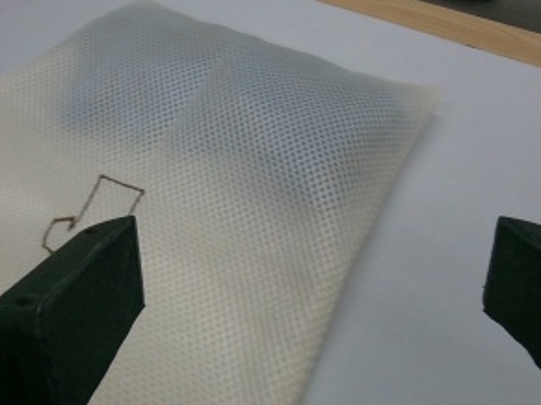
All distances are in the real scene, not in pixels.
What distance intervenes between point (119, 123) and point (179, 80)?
0.049m

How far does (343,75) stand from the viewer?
0.286 metres

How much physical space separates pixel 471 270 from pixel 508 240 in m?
0.157

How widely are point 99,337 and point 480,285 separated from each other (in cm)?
20.9

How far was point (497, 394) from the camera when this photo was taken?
18.9cm

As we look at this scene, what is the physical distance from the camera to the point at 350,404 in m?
0.188

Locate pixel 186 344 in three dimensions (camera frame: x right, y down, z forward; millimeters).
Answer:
(-42, 72, 203)

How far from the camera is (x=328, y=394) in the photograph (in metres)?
0.191

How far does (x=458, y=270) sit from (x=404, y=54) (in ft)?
0.677

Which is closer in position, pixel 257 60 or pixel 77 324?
pixel 77 324

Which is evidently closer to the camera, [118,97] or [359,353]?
[359,353]

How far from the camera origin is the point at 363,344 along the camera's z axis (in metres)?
0.204

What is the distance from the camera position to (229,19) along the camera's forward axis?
15.32 inches

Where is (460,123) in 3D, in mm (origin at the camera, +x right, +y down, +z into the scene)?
(141, -59, 297)

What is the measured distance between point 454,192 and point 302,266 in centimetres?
11.7

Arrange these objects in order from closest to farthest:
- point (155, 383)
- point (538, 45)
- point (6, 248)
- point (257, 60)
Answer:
point (155, 383) < point (6, 248) < point (257, 60) < point (538, 45)

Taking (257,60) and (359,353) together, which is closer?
(359,353)

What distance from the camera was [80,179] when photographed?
0.857 ft

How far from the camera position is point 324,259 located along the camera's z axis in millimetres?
221

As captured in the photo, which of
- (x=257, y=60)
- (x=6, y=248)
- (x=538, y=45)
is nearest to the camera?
(x=6, y=248)

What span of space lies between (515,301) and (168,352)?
0.164 metres

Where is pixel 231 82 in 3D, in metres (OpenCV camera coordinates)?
(-0.026, -0.080, 0.271)

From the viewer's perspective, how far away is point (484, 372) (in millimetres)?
195
